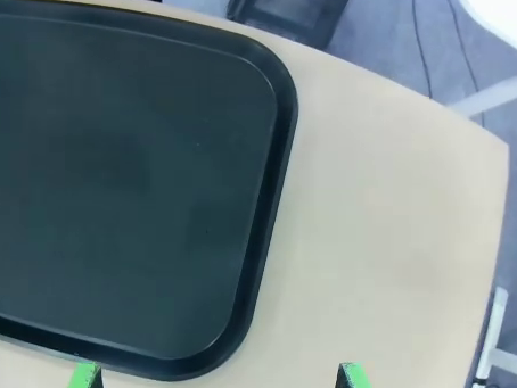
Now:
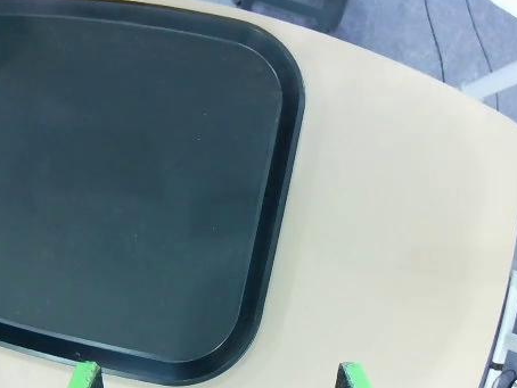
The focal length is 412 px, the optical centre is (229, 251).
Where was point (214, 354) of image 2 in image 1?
[206, 352]
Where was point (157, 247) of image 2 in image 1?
[154, 247]
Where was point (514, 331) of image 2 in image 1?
[497, 346]
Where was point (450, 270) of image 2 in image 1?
[433, 276]
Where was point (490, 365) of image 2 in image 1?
[473, 380]
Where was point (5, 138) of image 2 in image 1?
[9, 136]
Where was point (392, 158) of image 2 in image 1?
[379, 169]
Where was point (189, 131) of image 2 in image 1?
[188, 137]
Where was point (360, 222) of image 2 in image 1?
[348, 228]
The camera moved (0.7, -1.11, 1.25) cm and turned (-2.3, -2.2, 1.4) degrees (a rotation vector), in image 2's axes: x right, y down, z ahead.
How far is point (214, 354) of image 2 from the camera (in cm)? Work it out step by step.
Match in image 1: (206, 352)
Lens distortion: small
Without the rotation = (206, 352) rotated by (2.3, 2.2, -1.4) degrees = (224, 335)
Disparity in y = 335 - 354 = -19 px
Pixels from centre = 335 - 251 = 84 px
Depth = (focal length * move down - pixels from centre * move ahead) / disparity = (412 * (-1.11) - 84 * 1.25) / (-19) = (-457.32 - 105) / (-19) = -562.32 / (-19) = 29.6 cm
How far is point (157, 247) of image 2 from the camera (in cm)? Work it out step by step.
Match in image 1: (154, 247)
Lens distortion: small
Without the rotation = (154, 247) rotated by (2.3, 2.2, -1.4) degrees = (170, 232)
Disparity in y = 232 - 247 = -15 px
Pixels from centre = 232 - 251 = -19 px
Depth = (focal length * move down - pixels from centre * move ahead) / disparity = (412 * (-1.11) - (-19) * 1.25) / (-15) = (-457.32 - (-23.75)) / (-15) = -433.57 / (-15) = 28.9 cm
